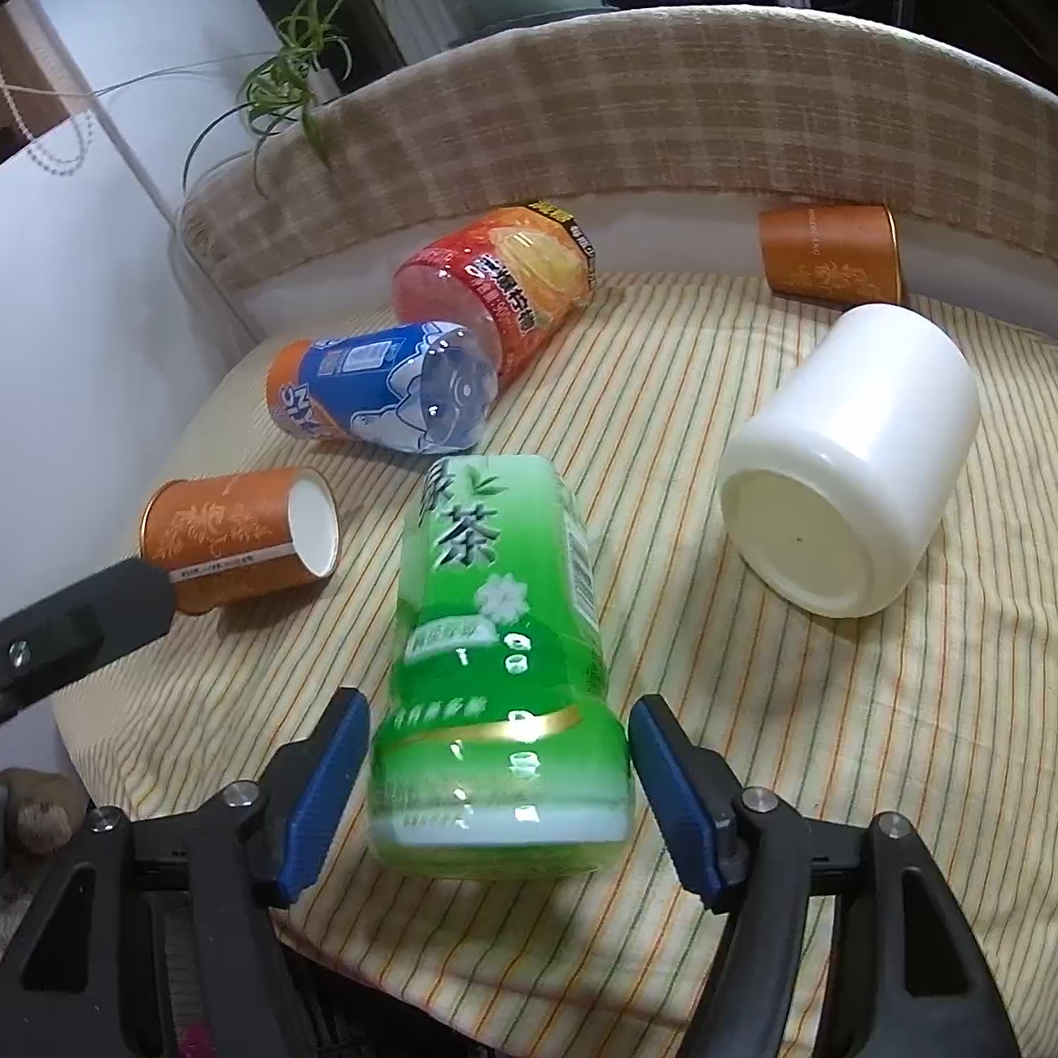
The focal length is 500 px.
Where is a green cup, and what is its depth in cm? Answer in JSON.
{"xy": [497, 676], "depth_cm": 10.0}
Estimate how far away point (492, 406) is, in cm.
26.0
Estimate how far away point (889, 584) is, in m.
0.11
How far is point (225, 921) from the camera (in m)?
0.04
